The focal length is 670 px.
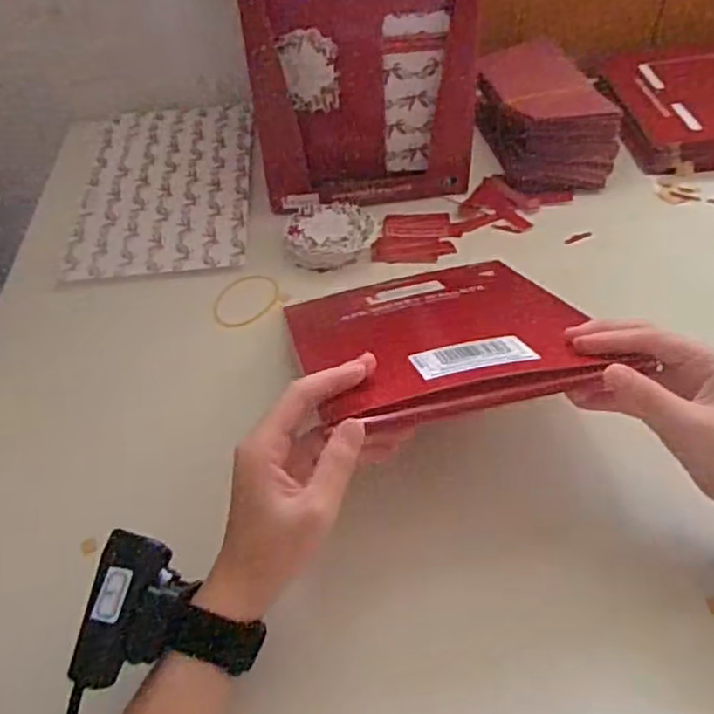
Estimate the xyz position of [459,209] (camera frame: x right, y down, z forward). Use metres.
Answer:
(0.101, -0.145, 0.656)

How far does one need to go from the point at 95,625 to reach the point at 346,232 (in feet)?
1.290

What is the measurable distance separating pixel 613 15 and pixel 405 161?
0.382m

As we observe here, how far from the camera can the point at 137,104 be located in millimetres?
838

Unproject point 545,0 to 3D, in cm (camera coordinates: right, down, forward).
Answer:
(22.7, -43.1, 80.9)

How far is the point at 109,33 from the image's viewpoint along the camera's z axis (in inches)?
31.13

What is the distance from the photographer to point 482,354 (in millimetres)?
398

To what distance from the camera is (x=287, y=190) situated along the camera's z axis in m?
0.651

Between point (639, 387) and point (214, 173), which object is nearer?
point (639, 387)

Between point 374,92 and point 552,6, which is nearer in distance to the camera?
point 374,92

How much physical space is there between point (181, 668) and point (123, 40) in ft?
2.409

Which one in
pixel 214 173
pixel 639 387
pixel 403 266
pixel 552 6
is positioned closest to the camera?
pixel 639 387

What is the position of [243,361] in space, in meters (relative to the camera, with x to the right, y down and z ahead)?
(-0.092, 0.004, 0.544)

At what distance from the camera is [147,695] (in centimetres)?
31.7

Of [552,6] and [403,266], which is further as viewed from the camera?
[552,6]

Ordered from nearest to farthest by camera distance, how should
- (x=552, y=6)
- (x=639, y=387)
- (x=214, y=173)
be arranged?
(x=639, y=387) < (x=214, y=173) < (x=552, y=6)

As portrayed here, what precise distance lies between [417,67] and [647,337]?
35.2 cm

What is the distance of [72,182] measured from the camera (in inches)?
27.96

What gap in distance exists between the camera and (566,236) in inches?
24.62

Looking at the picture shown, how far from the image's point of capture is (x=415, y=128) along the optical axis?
25.19 inches

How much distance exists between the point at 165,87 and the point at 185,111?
0.045 metres

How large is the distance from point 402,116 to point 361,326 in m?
0.259

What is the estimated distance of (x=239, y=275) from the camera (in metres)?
0.607
